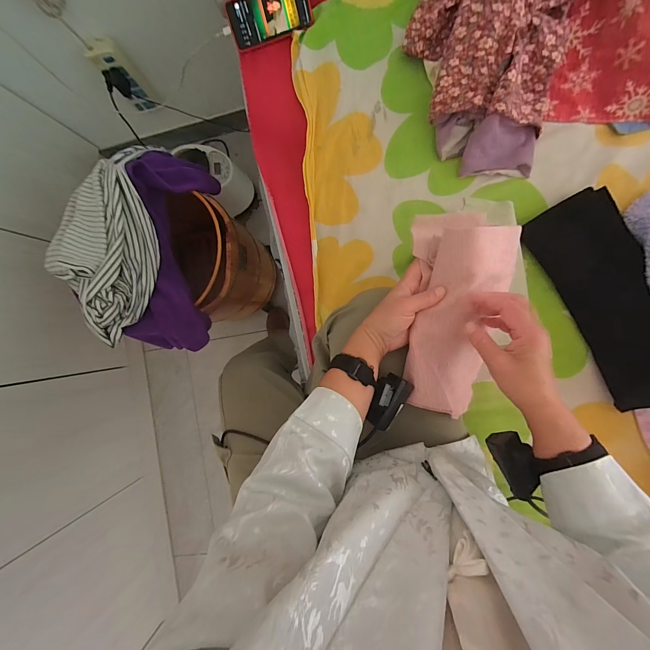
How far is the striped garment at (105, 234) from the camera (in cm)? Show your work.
Endpoints: (121, 150), (111, 346)
Real size ≈ 38.6 cm
Size in the image = √((121 − 111)² + (346 − 150)²) = 196 px
Focal length ≈ 320 px
Depth = focal length × real size ÷ size in the image = 320 × 38.6 ÷ 196 = 63.0 cm
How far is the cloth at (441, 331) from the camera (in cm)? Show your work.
Endpoints: (466, 211), (455, 419)
Real size ≈ 26.6 cm
Size in the image = √((466 − 455)² + (419 − 211)²) = 208 px
Depth = focal length × real size ÷ size in the image = 320 × 26.6 ÷ 208 = 40.9 cm
